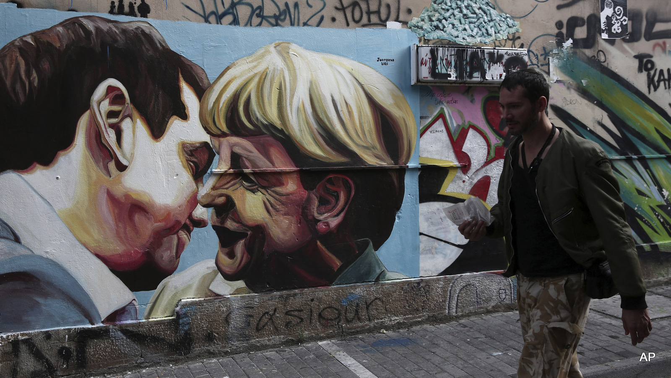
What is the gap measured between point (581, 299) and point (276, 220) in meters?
3.01

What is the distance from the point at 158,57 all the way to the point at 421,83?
8.61ft

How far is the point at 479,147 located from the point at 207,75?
3.06 metres

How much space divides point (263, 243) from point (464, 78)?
2.76 m

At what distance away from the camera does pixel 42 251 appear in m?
4.26

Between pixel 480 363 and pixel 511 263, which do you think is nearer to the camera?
pixel 511 263

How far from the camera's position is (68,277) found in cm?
432

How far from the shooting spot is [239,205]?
15.9 feet

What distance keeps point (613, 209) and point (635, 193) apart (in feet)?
15.8

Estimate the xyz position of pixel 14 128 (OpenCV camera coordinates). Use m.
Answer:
(-2.67, -0.51, 4.21)

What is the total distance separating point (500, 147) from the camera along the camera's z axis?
230 inches

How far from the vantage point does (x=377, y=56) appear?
17.3 ft

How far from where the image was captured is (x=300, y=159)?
5023mm

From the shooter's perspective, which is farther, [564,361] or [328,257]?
[328,257]

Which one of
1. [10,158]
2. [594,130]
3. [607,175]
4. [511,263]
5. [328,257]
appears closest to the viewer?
[607,175]

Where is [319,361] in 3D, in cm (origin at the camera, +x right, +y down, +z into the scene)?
(-14, 154, 451)

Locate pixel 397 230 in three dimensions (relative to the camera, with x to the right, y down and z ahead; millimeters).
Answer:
(663, 440, 5395)

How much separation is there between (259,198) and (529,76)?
292 cm

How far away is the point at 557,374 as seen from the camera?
2568 millimetres

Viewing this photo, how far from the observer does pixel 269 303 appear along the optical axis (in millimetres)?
4855

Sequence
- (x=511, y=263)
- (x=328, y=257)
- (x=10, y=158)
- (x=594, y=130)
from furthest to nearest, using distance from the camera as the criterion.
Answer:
1. (x=594, y=130)
2. (x=328, y=257)
3. (x=10, y=158)
4. (x=511, y=263)

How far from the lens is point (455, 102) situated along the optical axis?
5.60 metres
